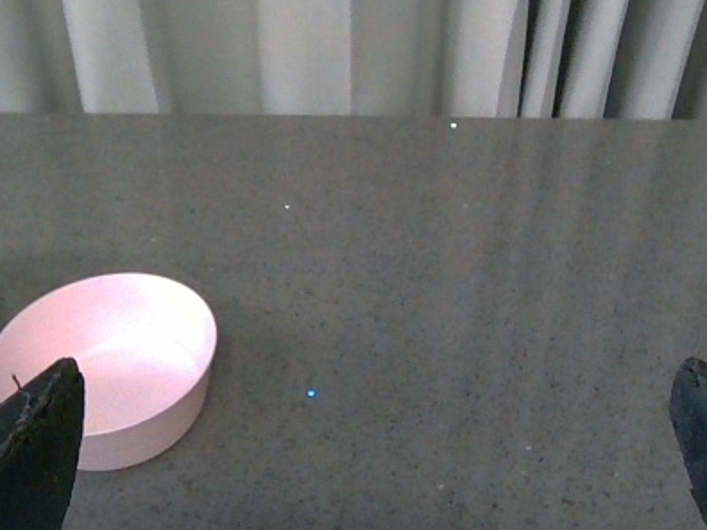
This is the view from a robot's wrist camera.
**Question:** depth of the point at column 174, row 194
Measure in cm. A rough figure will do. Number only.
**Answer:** 58

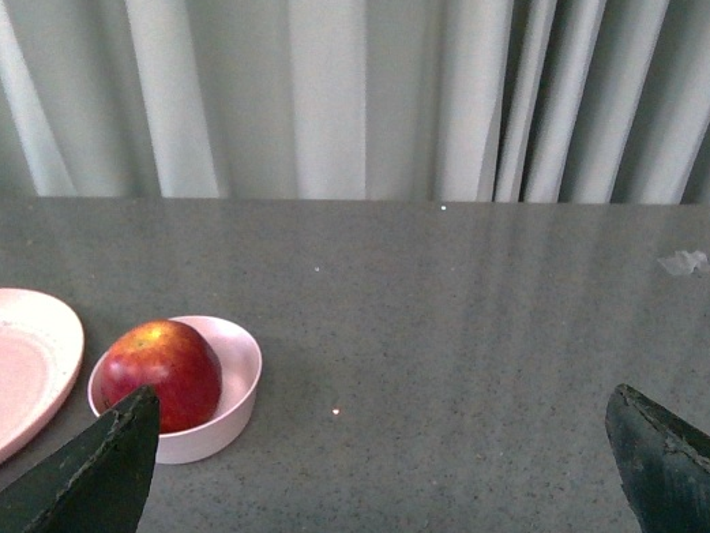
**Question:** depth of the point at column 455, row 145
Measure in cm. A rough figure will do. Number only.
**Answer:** 67

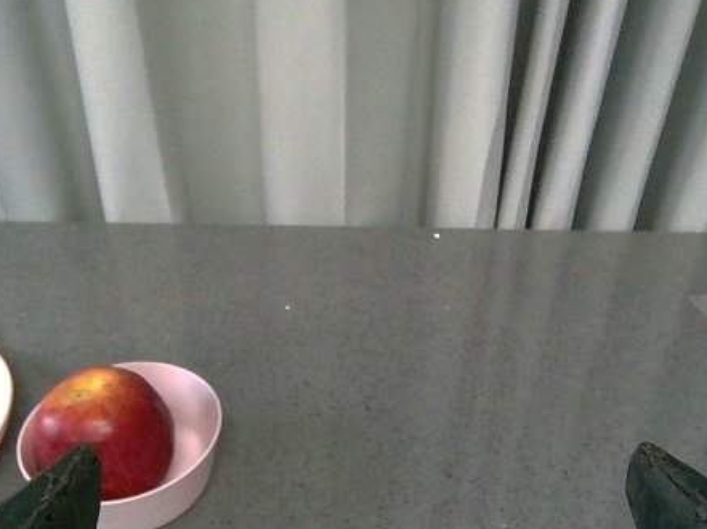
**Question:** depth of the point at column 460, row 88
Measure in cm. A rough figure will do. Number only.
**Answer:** 64

